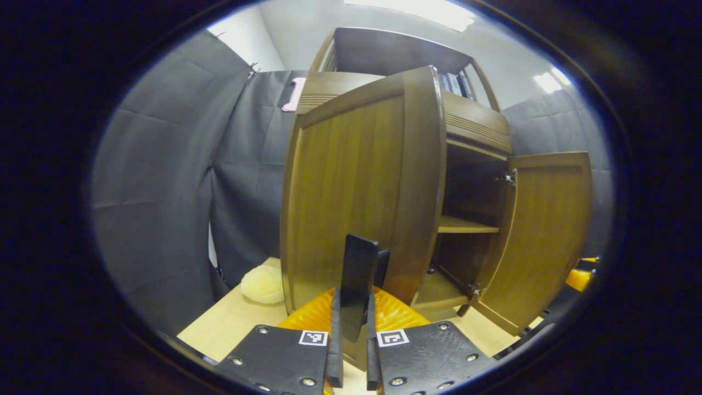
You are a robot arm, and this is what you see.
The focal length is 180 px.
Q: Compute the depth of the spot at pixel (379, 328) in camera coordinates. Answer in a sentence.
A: The depth of the spot at pixel (379, 328) is 7.0cm.
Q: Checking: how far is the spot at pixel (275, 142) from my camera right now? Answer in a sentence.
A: The spot at pixel (275, 142) has a depth from the camera of 85.0cm.
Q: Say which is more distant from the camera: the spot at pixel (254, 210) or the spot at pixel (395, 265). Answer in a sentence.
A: Between the spot at pixel (395, 265) and the spot at pixel (254, 210), the one that lies farther from the camera is the spot at pixel (254, 210).
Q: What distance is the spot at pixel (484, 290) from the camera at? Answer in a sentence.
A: The spot at pixel (484, 290) is at a depth of 35.9cm.
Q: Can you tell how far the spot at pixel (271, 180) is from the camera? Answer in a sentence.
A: The spot at pixel (271, 180) lies at roughly 85.1cm from the camera.
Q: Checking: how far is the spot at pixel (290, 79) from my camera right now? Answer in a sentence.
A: Looking through the camera, the spot at pixel (290, 79) is about 86.6cm away.
